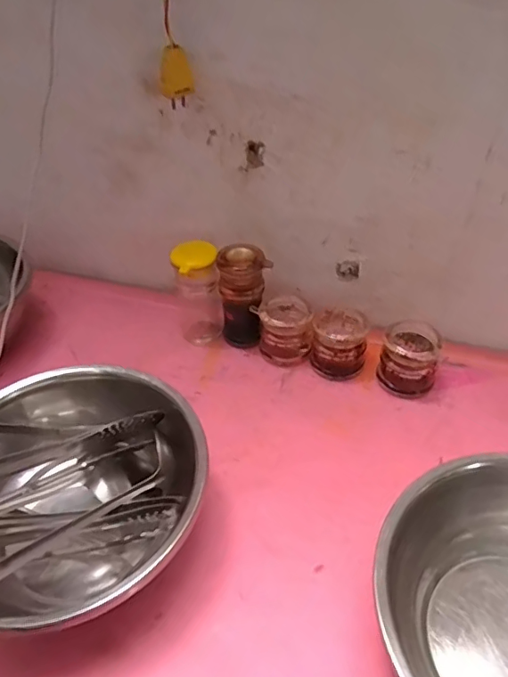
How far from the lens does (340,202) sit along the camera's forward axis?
2.119ft

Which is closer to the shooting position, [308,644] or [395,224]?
[308,644]

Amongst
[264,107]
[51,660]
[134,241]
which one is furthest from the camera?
[134,241]

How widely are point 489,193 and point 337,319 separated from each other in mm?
224

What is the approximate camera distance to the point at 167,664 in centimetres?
45.2

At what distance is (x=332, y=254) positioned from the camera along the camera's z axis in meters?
0.703

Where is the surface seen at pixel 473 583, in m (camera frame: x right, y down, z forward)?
(0.198, 0.221, 0.474)

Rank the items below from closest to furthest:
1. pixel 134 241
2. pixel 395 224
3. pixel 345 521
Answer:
1. pixel 345 521
2. pixel 395 224
3. pixel 134 241

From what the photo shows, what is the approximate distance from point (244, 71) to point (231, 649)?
56.8 cm

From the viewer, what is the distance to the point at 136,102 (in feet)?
2.146

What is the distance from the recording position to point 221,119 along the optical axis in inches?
24.36

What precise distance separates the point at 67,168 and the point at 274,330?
1.269ft

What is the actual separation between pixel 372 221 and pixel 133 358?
358 millimetres

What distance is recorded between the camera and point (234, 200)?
0.695 m

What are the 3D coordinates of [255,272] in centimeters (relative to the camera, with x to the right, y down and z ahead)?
(0.2, -8.2, 65.1)

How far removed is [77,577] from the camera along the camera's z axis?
1.614ft

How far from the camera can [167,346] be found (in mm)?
721

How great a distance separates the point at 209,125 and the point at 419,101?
241 millimetres

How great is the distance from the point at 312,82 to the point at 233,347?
341mm

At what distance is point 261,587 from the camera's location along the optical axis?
48.7cm

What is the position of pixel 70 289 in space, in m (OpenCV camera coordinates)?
(-0.285, -0.076, 0.818)

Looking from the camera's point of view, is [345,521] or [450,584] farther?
[345,521]
